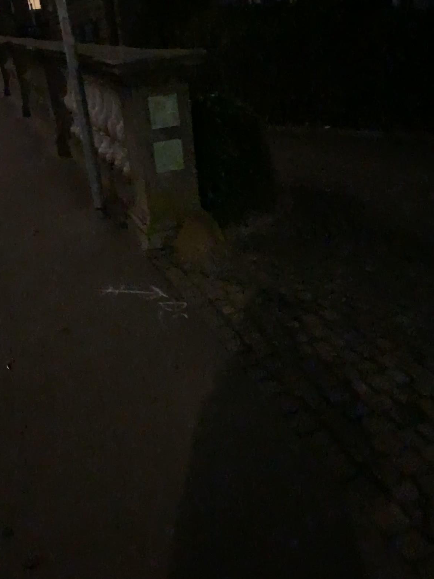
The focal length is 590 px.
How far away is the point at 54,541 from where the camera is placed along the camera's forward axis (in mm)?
1641

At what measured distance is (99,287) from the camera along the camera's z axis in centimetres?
307

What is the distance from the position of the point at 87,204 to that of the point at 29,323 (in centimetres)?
175

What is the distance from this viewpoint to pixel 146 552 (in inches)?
62.4

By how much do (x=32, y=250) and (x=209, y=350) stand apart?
169cm

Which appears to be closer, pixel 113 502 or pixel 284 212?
pixel 113 502

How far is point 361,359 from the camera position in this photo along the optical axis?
2378mm

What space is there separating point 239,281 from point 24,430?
4.58 feet

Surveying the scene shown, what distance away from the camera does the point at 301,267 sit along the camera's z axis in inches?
130

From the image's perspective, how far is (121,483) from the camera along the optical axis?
1.82 metres

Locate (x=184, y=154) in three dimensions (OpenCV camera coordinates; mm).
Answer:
(-187, -781, 3360)

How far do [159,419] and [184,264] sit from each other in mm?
1331

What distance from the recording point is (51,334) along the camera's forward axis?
2.68 m

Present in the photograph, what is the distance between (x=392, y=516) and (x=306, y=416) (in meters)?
0.47

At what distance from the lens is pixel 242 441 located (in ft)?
6.40

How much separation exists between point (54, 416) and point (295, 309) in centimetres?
123

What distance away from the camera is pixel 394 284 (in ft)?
10.3

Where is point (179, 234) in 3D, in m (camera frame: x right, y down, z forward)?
(-0.22, -0.32, 3.42)

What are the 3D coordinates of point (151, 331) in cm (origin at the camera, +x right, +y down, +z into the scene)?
(-29, 19, 263)
